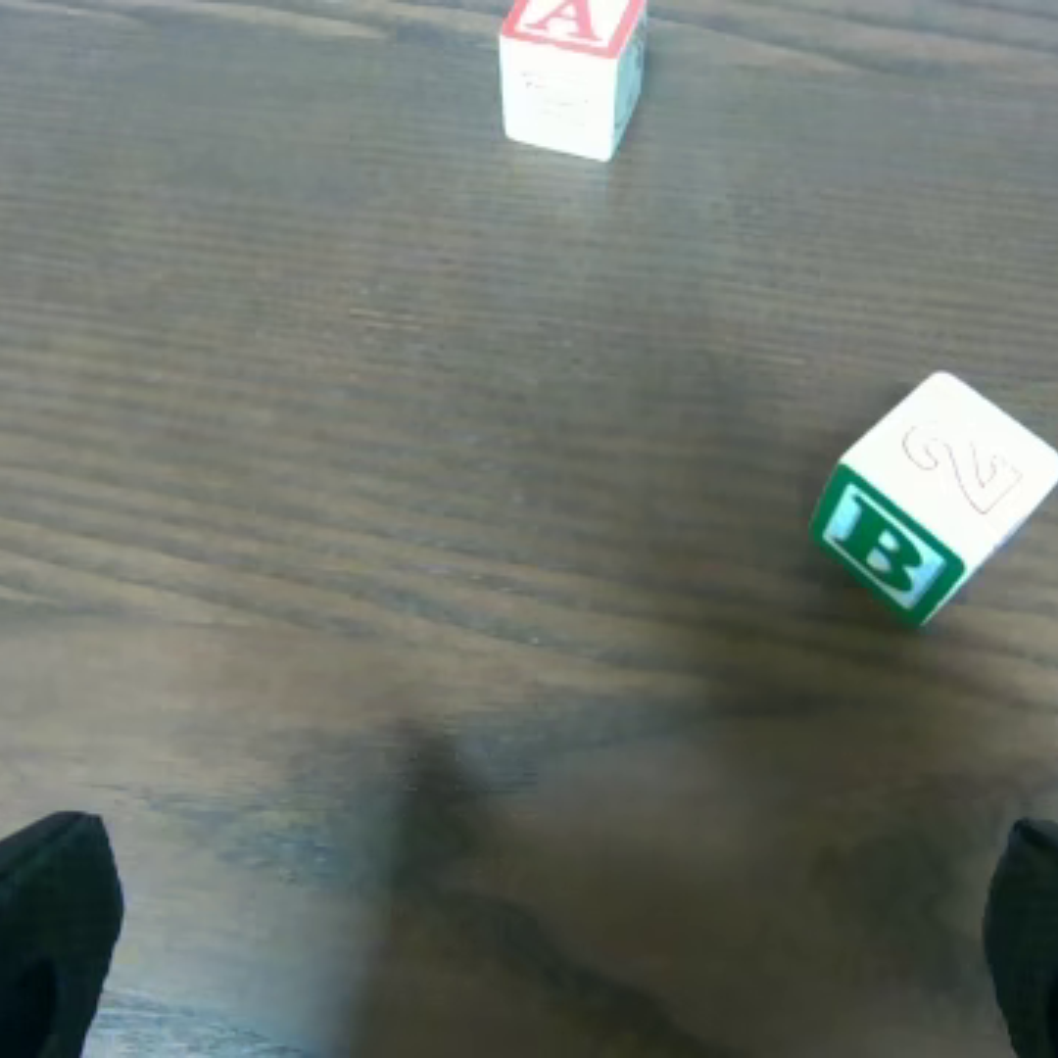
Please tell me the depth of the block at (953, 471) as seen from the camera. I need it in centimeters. 17.2 centimeters
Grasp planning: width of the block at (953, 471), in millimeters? 40 millimeters
